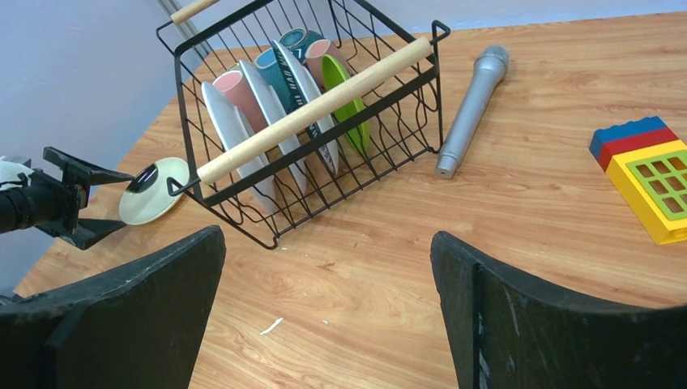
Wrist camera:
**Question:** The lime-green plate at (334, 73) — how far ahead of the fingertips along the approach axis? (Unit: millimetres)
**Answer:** 355 mm forward.

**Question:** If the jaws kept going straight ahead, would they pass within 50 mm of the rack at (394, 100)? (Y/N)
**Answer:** N

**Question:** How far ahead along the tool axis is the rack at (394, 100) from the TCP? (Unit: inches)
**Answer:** That'd be 9 in.

